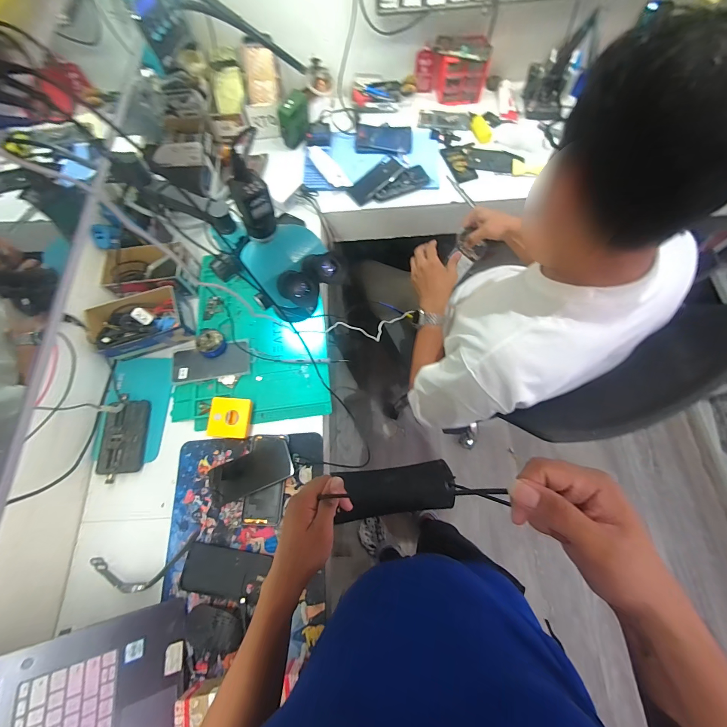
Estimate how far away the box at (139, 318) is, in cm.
72.0
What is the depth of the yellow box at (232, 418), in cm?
68.1
